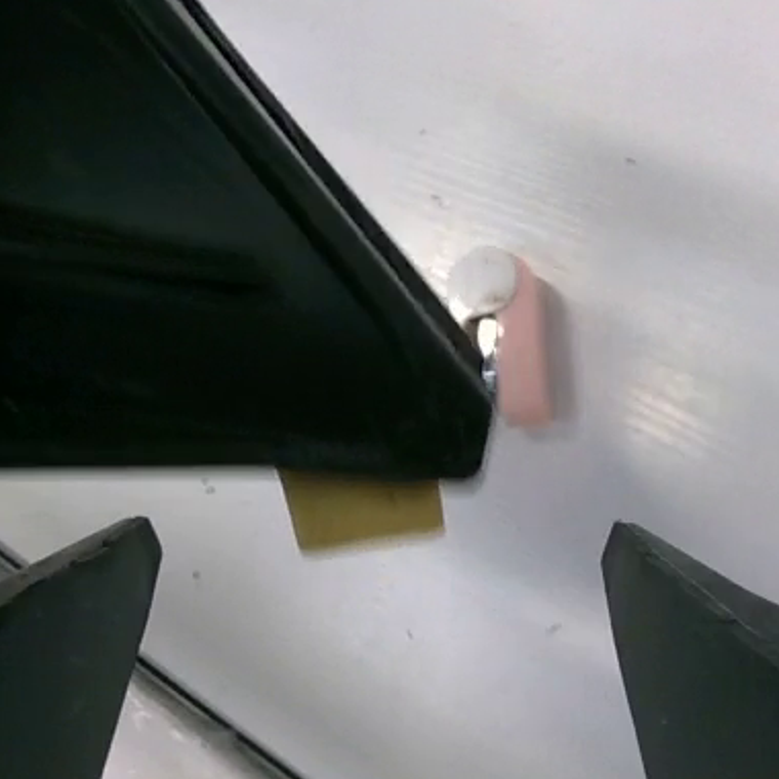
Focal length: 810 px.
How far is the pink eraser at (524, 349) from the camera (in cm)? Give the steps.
Physical size ≈ 6.0 cm
Opposite edges: (522, 261), (526, 425)
Apparent size = √((526 - 522)² + (425 - 261)²) = 164 px
Distance from the camera = focal length × physical size / apparent size = 810 × 6.0 / 164 = 29.6 cm
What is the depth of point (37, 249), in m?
0.088
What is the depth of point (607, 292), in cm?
30.5
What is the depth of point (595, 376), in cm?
30.4
